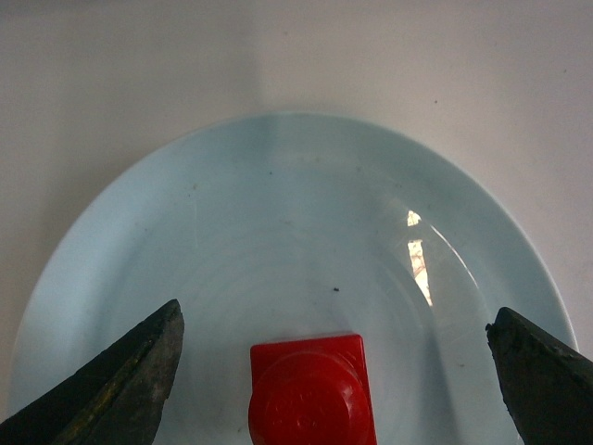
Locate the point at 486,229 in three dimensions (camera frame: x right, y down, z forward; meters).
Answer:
(0.065, 0.000, 0.131)

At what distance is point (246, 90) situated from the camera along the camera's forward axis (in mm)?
166

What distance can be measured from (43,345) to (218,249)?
0.228 ft

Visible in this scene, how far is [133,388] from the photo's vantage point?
75 mm

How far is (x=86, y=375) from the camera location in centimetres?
7.0

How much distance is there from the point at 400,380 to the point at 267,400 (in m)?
0.06

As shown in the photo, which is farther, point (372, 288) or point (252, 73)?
point (252, 73)

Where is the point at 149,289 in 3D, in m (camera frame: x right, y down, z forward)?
(-0.059, 0.023, 0.142)

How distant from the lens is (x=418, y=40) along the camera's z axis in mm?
168

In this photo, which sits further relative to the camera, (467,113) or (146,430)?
(467,113)

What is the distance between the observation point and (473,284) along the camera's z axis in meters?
0.13

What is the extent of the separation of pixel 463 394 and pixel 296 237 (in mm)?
79

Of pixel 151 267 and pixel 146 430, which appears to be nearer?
pixel 146 430

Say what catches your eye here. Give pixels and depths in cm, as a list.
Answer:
- small red plastic block (312, 390): 8.4 cm
- pale blue round plate (279, 213): 14.6 cm

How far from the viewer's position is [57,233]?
0.15m

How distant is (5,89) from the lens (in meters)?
0.18

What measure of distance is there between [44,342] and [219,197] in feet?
0.27

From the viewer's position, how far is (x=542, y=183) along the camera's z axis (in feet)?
0.48
